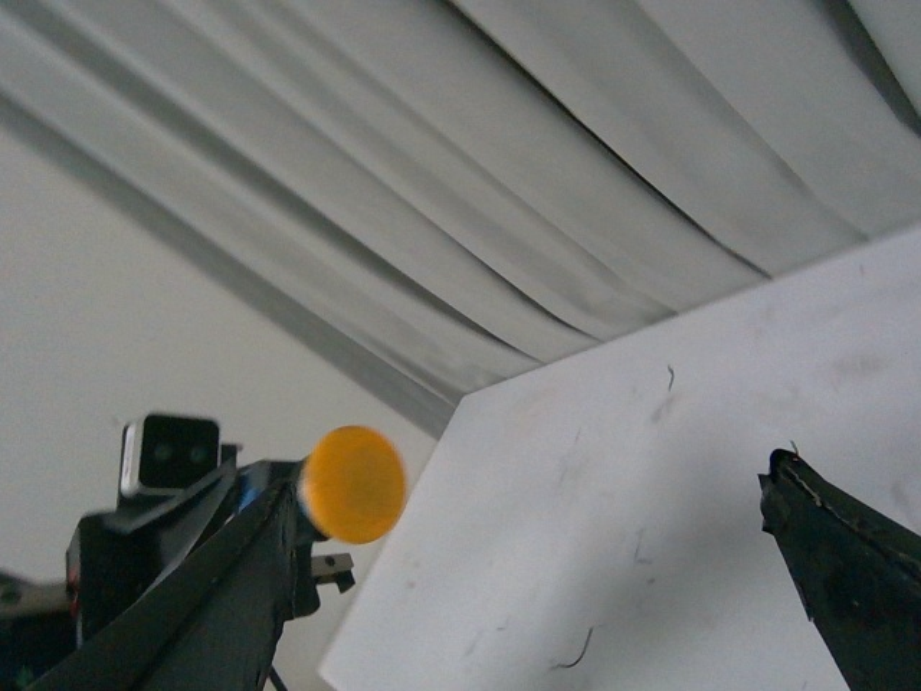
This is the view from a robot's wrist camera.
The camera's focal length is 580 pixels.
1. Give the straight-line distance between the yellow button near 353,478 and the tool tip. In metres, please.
0.093 m.
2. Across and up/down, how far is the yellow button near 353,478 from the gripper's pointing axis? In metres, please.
Left by 0.042 m, down by 0.055 m.
